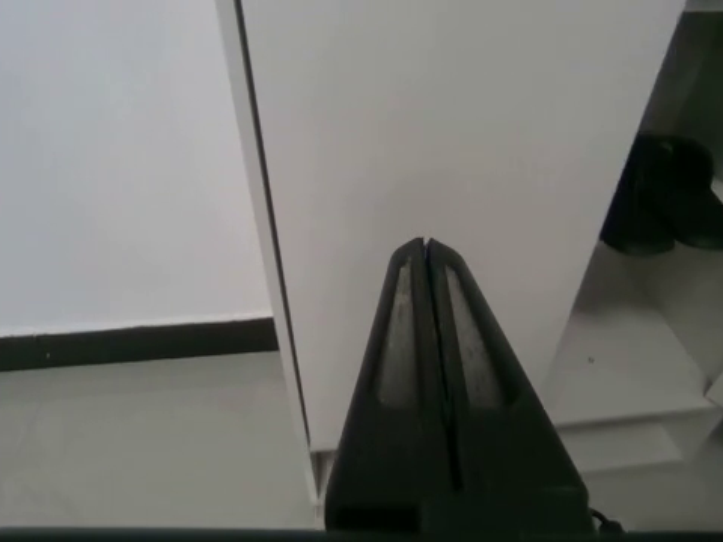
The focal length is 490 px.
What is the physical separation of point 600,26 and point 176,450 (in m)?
0.701

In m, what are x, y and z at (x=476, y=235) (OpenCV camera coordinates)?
(0.081, -0.025, 0.341)

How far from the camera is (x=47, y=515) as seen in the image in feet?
2.085

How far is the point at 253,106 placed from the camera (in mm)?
259

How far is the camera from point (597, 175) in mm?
322

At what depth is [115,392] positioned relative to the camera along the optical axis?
76.3 centimetres

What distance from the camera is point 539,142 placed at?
29.9 centimetres

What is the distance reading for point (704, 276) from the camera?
1.910ft

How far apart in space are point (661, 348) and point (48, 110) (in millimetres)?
794

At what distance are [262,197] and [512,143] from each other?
15.4cm

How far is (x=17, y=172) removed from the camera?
59.5 centimetres

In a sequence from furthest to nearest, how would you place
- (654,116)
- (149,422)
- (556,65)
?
(149,422) > (654,116) > (556,65)

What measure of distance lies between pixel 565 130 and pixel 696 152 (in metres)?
0.322

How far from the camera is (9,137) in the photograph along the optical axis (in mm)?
569

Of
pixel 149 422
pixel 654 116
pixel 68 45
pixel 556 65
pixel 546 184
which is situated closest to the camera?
pixel 556 65

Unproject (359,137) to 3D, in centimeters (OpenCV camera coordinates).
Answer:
(-0.1, -7.5, 27.9)

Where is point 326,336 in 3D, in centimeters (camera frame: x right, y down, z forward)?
(-2.7, 5.1, 38.3)

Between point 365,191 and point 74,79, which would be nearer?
point 365,191

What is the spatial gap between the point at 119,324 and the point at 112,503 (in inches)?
9.92

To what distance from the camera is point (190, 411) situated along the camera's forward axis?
2.424ft

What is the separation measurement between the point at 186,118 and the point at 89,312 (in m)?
0.355

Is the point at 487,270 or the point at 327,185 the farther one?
the point at 487,270

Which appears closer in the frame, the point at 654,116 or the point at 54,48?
the point at 54,48
